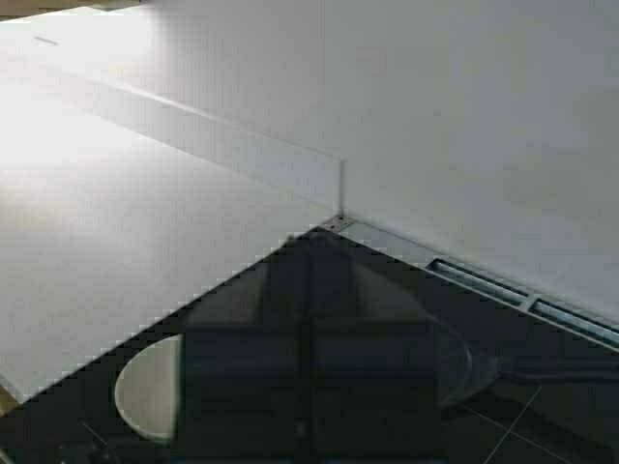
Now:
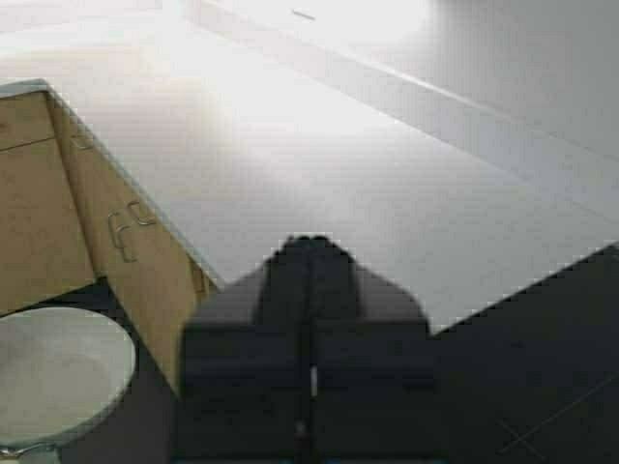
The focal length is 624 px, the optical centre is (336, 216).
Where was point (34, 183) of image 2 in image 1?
out of view
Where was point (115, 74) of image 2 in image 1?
out of view
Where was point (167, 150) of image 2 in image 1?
out of view
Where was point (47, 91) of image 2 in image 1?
out of view
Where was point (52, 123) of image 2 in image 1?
out of view
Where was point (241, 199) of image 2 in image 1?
out of view
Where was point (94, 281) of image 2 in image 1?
out of view
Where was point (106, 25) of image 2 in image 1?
out of view
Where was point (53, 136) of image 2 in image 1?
out of view
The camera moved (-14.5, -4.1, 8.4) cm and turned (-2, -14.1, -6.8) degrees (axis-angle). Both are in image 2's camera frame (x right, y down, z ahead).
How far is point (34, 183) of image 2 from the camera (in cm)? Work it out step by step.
Match in image 1: out of view, so can't triangulate
Estimated depth ≈ 177.0 cm
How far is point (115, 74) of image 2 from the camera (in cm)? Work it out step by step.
Match in image 1: out of view, so can't triangulate
Estimated depth ≈ 165.8 cm
